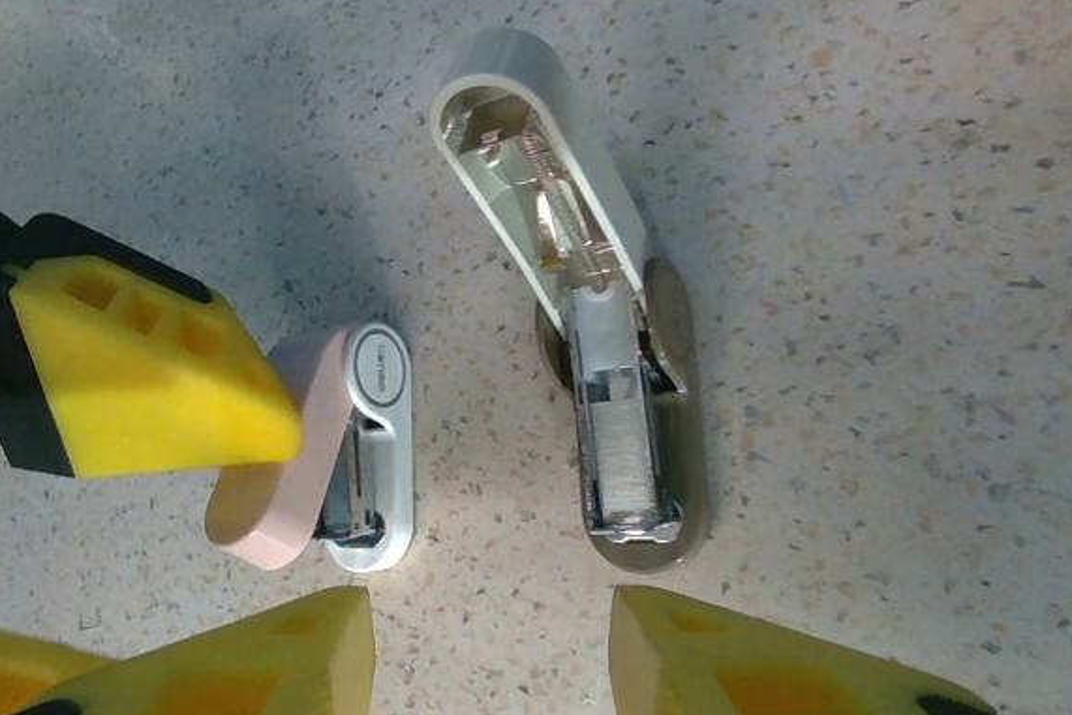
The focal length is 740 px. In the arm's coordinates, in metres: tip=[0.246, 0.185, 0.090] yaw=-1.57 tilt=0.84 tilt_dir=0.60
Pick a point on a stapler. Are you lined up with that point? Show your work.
Stapler: at (626, 421)
Spot straight below the gripper: (675, 575)
Error right in the picture ≈ -0.005 m
Error up in the picture ≈ 0.031 m
Picture right, in the arm's axes = (cos(yaw), sin(yaw)) = (cos(-1.57), sin(-1.57)) = (0.001, -1.000)
Picture up, in the arm's axes = (-sin(yaw), cos(yaw)) = (1.000, 0.001)
Move = error right × picture right + error up × picture up = -0.005 × (0.001, -1.000) + 0.031 × (1.000, 0.001) = (0.031, 0.005) m
Target = tip + move = (0.246, 0.185) + (0.031, 0.005) = (0.277, 0.190) m
Distance to move = √(0.031² + 0.005²) = 0.031 m
Lined up (within 0.02 m)? 0.031 ≥ 0.02, so no
